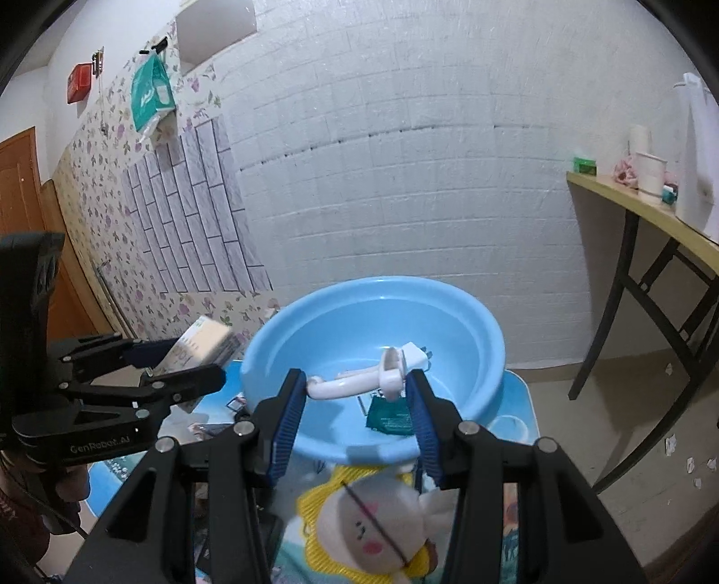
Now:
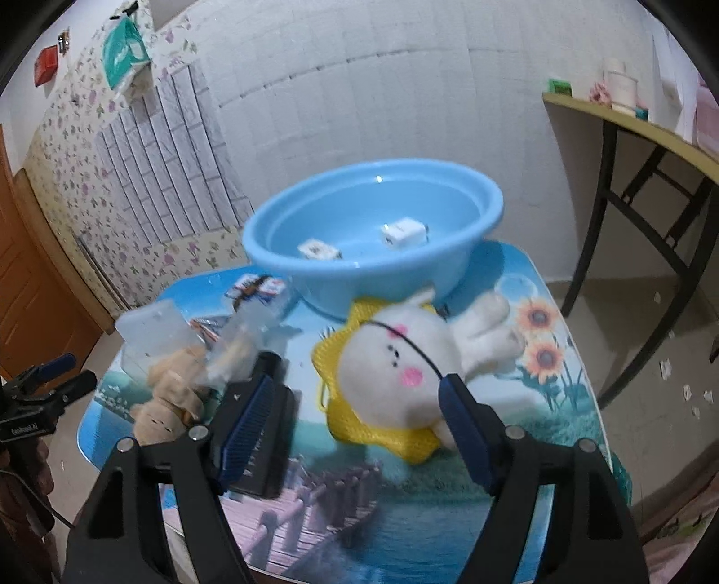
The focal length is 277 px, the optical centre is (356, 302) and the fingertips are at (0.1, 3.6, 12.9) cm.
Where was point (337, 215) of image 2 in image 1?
[341, 332]
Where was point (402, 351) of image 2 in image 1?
[368, 528]
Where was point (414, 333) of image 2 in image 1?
[382, 514]
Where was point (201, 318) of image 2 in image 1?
[203, 426]
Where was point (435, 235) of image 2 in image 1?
[437, 362]
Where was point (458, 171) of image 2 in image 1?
[464, 304]
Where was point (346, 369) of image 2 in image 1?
[322, 526]
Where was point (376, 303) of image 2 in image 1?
[359, 468]
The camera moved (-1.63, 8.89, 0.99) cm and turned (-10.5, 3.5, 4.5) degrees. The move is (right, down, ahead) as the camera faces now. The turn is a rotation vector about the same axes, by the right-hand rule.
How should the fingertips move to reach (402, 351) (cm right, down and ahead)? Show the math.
Match in image 1: (368, 528)
Lens distortion: too large to triangulate
Estimated depth ≈ 14.6 cm
Right of the camera = (x - centre x) × depth / focal length = (402 - 356) × 14.6 / 277 = 2.4 cm
Down from the camera = (y - centre y) × depth / focal length = (351 - 302) × 14.6 / 277 = 2.6 cm
From the fingertips = (right, down, depth) - fingertips = (2.4, 2.6, 14.6) - (0.1, 3.6, 12.9) = (2.3, -1.0, 1.7) cm
Would closing now pinch that exact spot? no
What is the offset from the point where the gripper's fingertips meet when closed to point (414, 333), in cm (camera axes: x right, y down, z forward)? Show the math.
Match in image 1: (382, 514)
Lens distortion: too large to triangulate
Estimated depth ≈ 15.1 cm
Right of the camera = (x - centre x) × depth / focal length = (414 - 356) × 15.1 / 277 = 3.2 cm
Down from the camera = (y - centre y) × depth / focal length = (333 - 302) × 15.1 / 277 = 1.7 cm
From the fingertips = (right, down, depth) - fingertips = (3.2, 1.7, 15.1) - (0.1, 3.6, 12.9) = (3.1, -1.9, 2.2) cm
Would closing now pinch that exact spot? no
